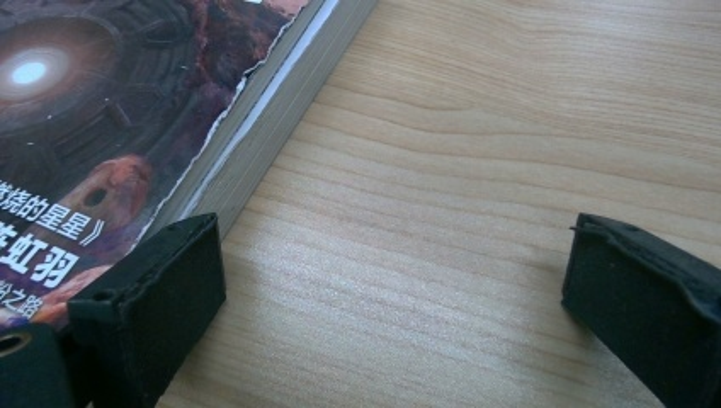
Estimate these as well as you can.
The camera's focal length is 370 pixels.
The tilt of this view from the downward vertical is 27 deg.
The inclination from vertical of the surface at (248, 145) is 2 deg.
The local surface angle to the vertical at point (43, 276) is 88 deg.
